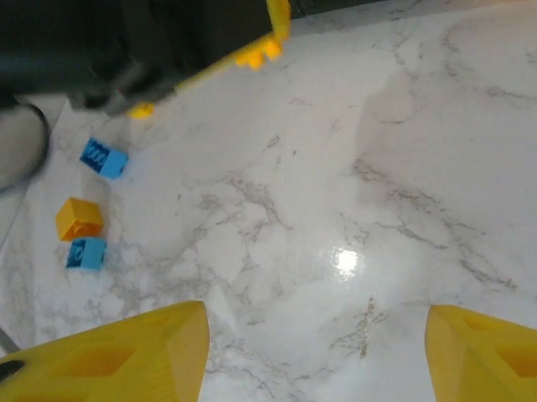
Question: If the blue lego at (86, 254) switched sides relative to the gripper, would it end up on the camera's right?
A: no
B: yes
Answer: B: yes

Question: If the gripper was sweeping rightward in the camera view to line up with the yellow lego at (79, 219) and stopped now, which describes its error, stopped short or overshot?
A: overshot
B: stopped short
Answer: A: overshot

